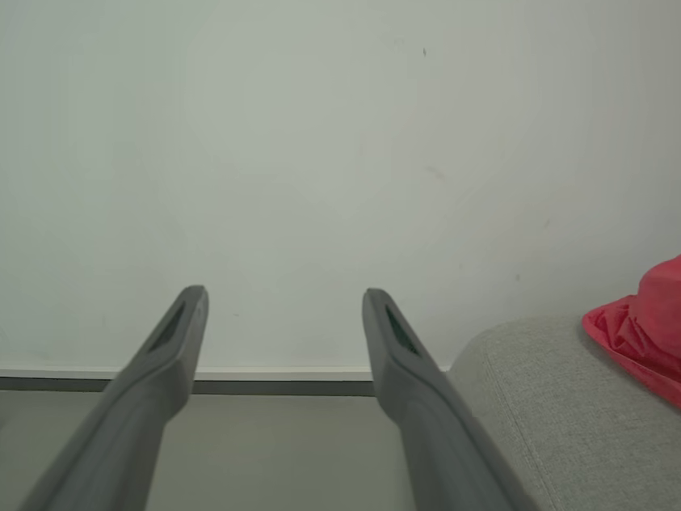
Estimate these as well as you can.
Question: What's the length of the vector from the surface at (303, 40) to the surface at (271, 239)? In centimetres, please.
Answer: 29.2

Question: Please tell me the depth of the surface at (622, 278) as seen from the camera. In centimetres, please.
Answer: 66.0

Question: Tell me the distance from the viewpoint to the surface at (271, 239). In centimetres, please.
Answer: 64.7

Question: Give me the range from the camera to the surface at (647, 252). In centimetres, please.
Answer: 64.0

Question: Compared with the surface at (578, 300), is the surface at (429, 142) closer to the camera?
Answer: Yes

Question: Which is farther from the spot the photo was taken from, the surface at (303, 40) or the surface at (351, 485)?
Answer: surface at (351, 485)

